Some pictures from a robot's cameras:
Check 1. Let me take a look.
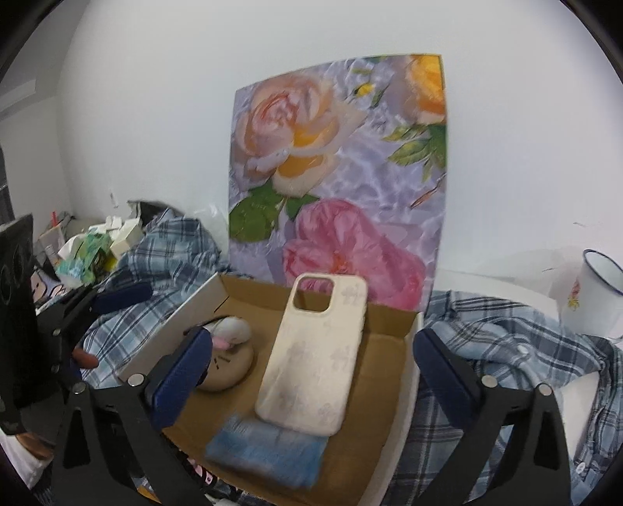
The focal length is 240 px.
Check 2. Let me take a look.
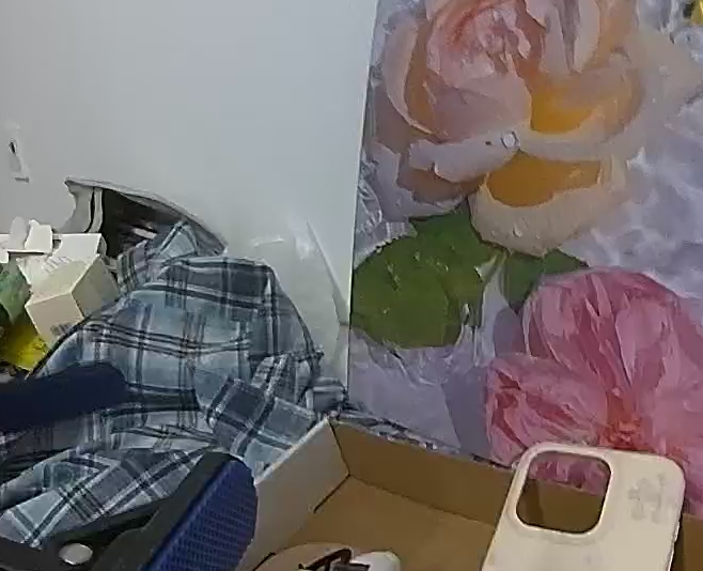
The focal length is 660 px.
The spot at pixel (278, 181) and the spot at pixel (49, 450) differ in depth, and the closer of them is the spot at pixel (49, 450).
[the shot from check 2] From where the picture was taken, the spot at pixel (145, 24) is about 24.5 inches away.
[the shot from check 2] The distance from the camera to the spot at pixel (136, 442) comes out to 16.5 inches.
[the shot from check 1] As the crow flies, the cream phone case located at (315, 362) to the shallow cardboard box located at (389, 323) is 3.2 inches.
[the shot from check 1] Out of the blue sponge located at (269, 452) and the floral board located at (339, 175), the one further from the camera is the floral board.
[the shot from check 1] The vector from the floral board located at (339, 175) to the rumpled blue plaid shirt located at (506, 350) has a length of 9.4 inches.
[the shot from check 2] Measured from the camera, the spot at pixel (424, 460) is 12.3 inches away.
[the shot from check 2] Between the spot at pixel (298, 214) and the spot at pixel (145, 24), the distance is 10.9 inches.
